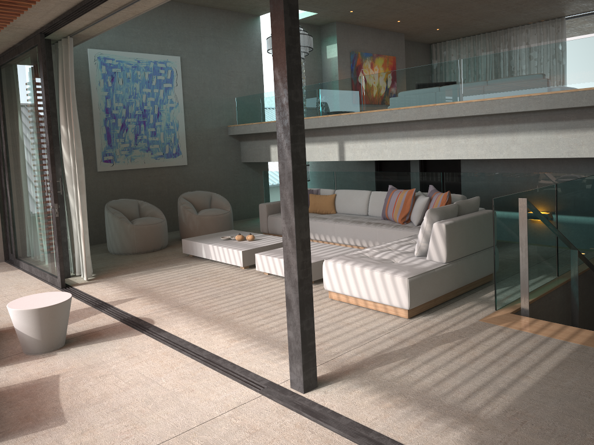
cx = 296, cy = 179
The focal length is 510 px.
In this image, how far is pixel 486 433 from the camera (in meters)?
2.62

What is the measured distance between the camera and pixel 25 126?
646 centimetres

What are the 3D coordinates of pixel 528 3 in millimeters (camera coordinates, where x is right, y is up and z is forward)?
(5014, 3817, 11120)

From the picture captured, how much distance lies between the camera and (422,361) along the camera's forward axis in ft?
11.5

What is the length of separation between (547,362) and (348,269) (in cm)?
180

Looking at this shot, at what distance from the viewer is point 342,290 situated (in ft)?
15.7

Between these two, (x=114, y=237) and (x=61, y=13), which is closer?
(x=61, y=13)

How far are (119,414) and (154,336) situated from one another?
1.20 m

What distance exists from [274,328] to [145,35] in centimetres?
675

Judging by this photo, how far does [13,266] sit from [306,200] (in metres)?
6.05

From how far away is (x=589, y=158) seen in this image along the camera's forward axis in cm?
736

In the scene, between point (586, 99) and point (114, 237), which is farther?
point (114, 237)

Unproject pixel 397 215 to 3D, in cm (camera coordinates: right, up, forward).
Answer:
(133, -48, 678)

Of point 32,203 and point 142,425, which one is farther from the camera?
point 32,203

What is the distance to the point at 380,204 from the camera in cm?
751

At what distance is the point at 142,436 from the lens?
110 inches

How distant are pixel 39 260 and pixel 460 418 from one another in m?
5.60

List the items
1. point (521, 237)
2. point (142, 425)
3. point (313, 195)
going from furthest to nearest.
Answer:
point (313, 195) → point (521, 237) → point (142, 425)

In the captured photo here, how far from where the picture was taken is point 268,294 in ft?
17.3

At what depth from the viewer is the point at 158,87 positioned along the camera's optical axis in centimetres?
937

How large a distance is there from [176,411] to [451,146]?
17.4 ft

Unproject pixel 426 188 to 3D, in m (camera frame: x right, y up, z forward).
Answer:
(2.04, -0.13, 8.06)

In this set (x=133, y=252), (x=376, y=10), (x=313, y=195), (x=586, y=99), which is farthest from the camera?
(x=376, y=10)
